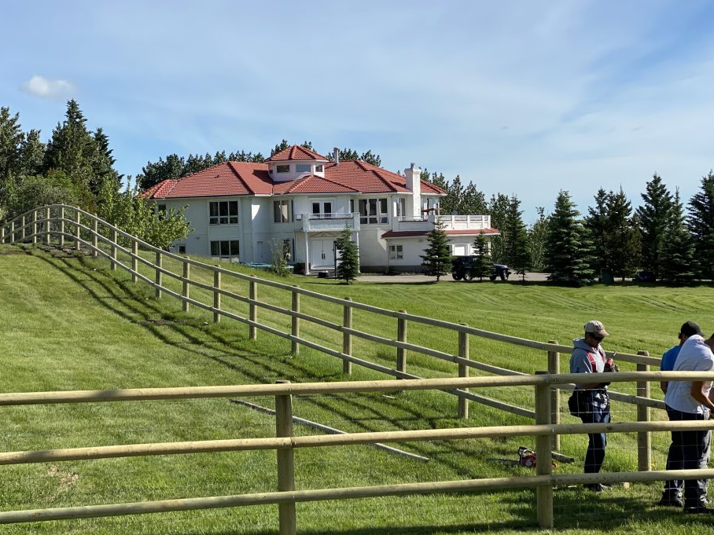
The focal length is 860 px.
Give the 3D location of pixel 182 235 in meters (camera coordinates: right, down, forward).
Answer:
(-8.77, -1.62, 43.02)

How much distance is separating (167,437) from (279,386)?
415 cm

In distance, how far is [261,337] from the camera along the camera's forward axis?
16.3 meters

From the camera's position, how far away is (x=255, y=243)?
2339 inches

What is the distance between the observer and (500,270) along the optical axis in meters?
53.6

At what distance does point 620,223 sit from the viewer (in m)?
58.2

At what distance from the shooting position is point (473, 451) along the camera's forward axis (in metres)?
9.25

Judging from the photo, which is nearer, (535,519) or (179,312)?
(535,519)

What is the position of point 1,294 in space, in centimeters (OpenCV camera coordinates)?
(-826, 64, 1980)

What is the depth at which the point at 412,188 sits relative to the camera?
64.2m

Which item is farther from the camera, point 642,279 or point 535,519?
point 642,279

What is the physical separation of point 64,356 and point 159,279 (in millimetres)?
6150

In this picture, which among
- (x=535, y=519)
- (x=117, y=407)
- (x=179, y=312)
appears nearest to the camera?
(x=535, y=519)

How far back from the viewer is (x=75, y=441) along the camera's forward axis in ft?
29.6

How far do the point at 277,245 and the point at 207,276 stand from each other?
30.3 m

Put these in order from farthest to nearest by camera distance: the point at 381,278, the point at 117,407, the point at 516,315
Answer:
the point at 381,278 > the point at 516,315 > the point at 117,407

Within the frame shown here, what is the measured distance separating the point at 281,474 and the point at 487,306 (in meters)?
30.1

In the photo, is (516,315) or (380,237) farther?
(380,237)

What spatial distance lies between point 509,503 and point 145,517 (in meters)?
3.00

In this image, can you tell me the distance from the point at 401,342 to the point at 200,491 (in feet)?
16.8

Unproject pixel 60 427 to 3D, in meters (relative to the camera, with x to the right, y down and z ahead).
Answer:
(-3.34, 1.81, 9.61)

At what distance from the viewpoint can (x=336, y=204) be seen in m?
59.7

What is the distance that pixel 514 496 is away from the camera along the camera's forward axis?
7.44m
